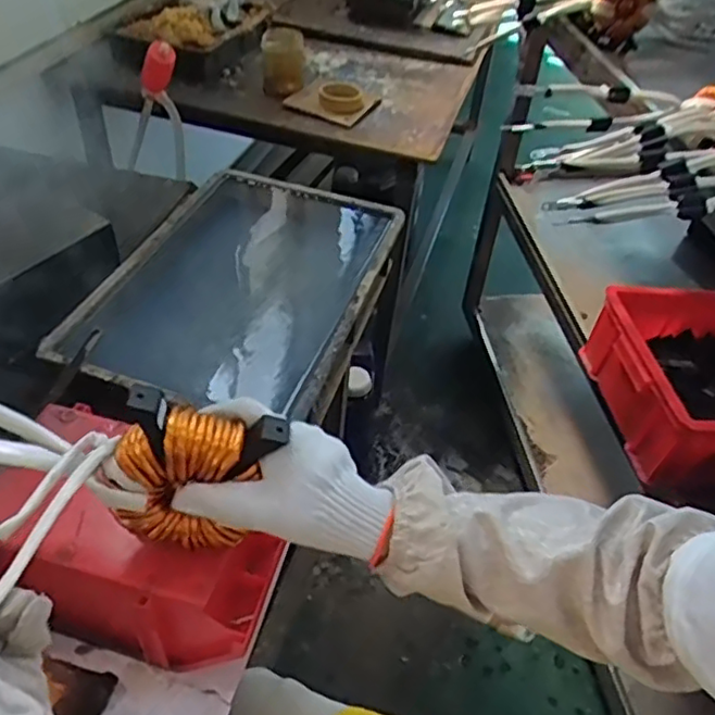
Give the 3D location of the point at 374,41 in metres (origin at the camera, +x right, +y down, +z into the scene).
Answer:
(0.046, -0.869, 1.842)

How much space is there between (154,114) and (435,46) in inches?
35.79

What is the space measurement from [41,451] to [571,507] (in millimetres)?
353

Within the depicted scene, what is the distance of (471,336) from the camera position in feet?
6.42

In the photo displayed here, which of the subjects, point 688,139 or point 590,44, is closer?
point 688,139

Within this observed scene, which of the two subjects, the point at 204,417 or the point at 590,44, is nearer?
the point at 204,417

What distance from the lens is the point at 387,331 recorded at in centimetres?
188.6

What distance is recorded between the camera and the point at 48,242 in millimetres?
724

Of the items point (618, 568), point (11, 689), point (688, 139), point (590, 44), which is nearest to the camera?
point (11, 689)

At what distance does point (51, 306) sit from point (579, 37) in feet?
4.20

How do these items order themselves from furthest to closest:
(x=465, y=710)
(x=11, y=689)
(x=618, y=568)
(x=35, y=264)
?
(x=465, y=710), (x=35, y=264), (x=618, y=568), (x=11, y=689)

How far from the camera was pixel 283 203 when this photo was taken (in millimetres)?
990

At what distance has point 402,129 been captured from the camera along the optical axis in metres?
1.42

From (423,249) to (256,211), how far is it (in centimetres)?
145.0

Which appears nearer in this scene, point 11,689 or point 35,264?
point 11,689

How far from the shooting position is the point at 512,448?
1694 mm

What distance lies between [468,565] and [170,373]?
44.0cm

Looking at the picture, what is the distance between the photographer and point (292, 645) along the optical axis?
1.35 metres

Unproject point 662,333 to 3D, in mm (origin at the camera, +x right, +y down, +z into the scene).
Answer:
(537, -43, 1178)

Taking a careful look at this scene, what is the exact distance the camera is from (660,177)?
86.8 centimetres

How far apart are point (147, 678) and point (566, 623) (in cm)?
33.2

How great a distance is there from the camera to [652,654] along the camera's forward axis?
1.330 ft

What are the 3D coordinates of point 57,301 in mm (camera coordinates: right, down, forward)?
(-341, -63, 759)
